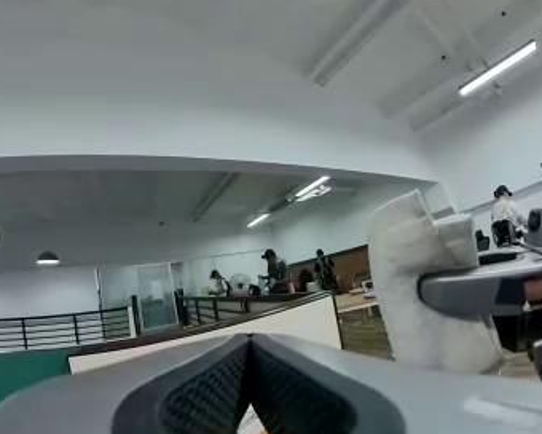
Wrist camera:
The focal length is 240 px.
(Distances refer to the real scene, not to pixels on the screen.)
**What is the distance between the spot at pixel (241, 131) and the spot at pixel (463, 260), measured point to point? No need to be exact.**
2.02 m

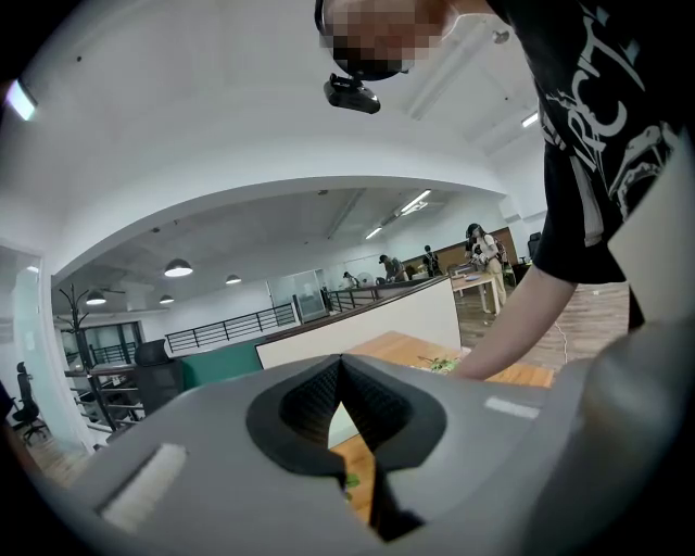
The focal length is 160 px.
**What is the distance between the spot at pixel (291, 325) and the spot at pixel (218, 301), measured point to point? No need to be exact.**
2.93 m

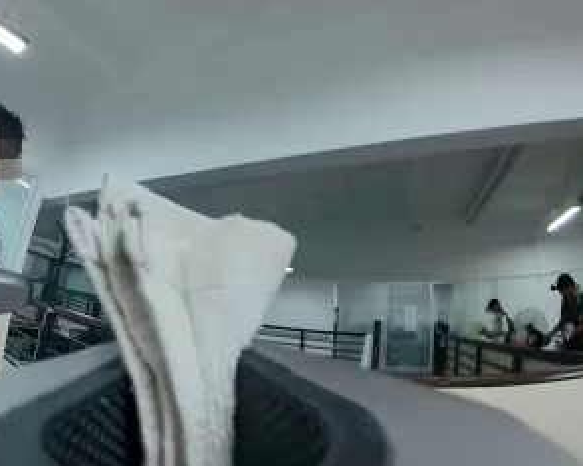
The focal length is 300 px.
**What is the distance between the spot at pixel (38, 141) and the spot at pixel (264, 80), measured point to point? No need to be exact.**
2.63 m

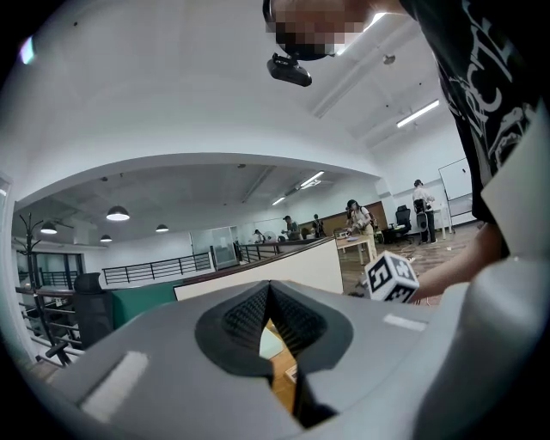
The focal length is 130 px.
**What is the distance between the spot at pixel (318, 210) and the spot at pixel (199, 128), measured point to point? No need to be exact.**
5.07 m

